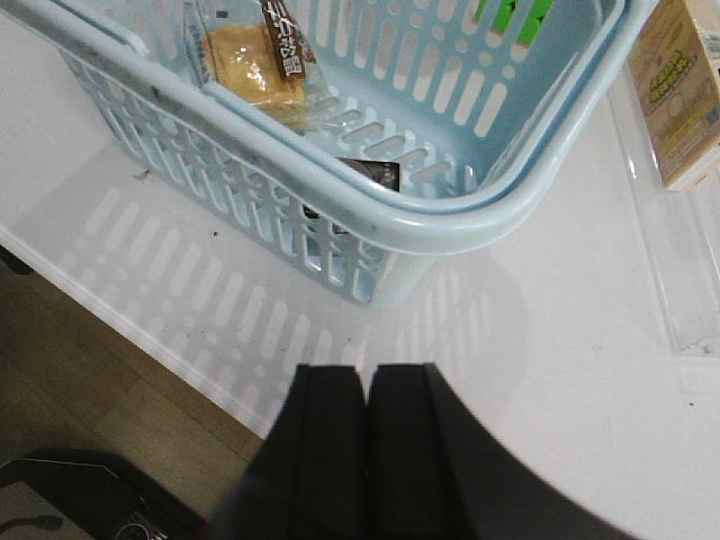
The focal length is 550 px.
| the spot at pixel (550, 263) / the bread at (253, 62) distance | 27.0 cm. |
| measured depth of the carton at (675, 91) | 45.1 cm. |
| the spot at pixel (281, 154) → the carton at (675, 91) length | 38.0 cm. |
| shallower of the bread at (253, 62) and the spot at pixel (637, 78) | The bread at (253, 62). |
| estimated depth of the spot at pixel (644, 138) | 48.6 cm. |
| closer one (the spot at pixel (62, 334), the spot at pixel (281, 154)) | The spot at pixel (281, 154). |
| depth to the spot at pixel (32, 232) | 39.3 cm. |
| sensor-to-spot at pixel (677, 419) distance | 38.2 cm. |
